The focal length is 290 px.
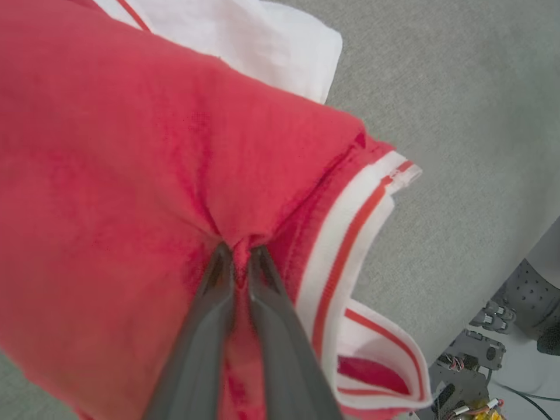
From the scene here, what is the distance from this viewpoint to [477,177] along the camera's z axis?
243 mm

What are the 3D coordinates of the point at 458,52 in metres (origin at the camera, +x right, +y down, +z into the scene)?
(0.139, -0.123, 0.231)

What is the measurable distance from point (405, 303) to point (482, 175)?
12.3cm

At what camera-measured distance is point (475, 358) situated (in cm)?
53.5

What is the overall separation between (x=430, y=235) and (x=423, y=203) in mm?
25

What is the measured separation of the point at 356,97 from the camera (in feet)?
0.632

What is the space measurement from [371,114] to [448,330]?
190 mm

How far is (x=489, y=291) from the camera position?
0.895 ft

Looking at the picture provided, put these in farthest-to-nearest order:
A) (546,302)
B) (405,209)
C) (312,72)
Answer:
1. (546,302)
2. (405,209)
3. (312,72)

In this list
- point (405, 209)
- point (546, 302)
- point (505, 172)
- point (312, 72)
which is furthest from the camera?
point (546, 302)

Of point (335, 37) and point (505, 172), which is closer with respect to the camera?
point (335, 37)

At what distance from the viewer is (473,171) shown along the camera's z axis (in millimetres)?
241

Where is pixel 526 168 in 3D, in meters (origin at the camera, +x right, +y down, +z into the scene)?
(0.221, -0.038, 0.274)

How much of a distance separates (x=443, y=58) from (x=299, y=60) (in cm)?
13.3

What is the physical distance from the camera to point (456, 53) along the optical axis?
230mm

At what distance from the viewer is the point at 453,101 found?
0.229 m

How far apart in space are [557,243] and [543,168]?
74.7 cm

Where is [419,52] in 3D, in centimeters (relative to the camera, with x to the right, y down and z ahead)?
(10.2, -11.6, 21.4)

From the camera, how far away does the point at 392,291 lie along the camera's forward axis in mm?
212

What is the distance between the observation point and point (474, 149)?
0.788 feet

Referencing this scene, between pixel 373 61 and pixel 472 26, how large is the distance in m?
0.110

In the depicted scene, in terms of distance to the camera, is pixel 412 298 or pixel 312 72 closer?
pixel 312 72

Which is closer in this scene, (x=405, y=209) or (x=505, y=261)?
(x=405, y=209)
